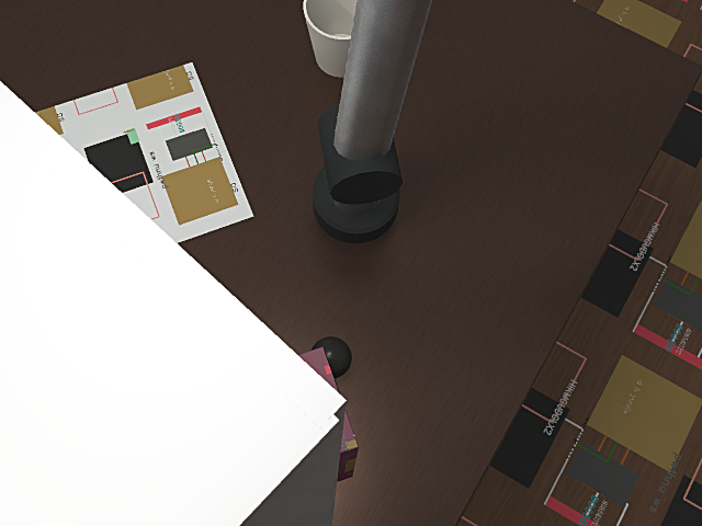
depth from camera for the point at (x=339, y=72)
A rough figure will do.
Approx. 1.10 meters
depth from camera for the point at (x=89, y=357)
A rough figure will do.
Approx. 0.41 meters
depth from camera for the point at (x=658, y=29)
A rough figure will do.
Approx. 1.91 meters
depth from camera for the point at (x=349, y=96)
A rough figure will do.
Approx. 0.81 meters
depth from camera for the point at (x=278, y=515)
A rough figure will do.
Approx. 0.47 meters
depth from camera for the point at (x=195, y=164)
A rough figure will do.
Approx. 1.06 meters
